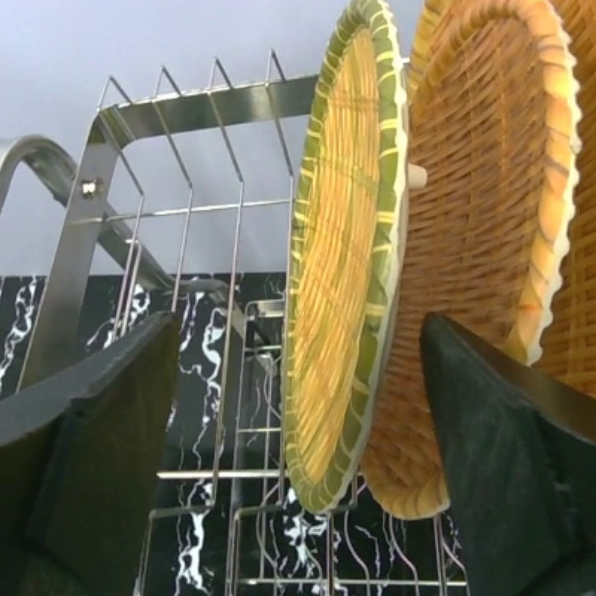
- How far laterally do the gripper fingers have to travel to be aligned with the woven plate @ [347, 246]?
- Estimate: 0.019 metres to the right.
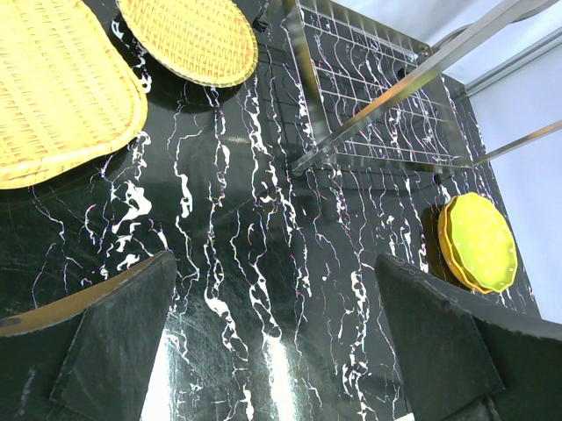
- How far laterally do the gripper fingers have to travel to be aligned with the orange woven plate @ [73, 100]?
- Estimate: 0.203 metres to the left.
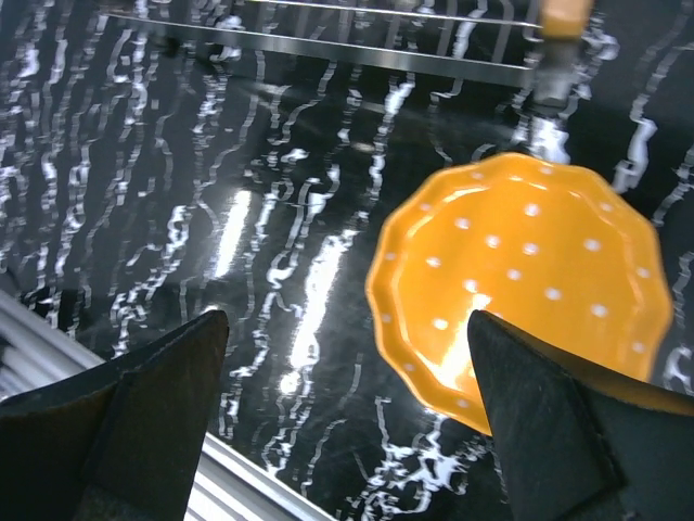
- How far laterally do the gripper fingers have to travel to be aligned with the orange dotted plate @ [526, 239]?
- Estimate: 0.127 metres to the right.
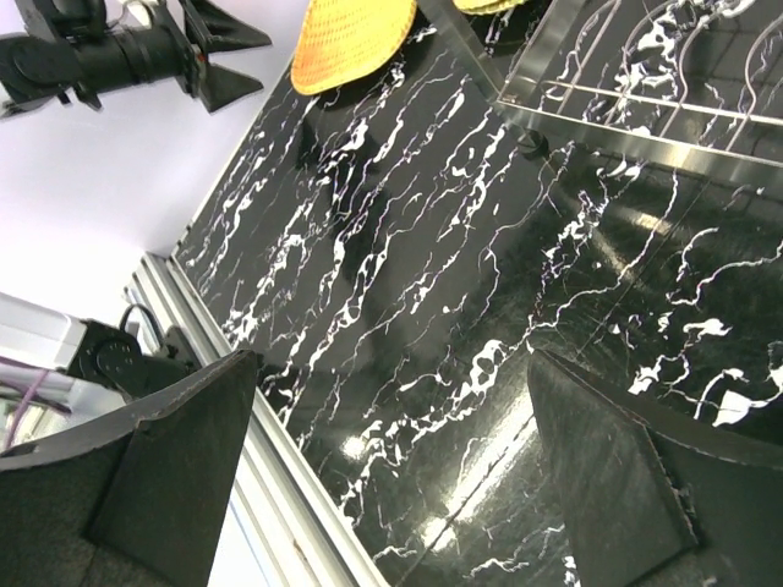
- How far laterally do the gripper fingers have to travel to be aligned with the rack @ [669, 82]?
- Estimate: 0.204 metres to the right.
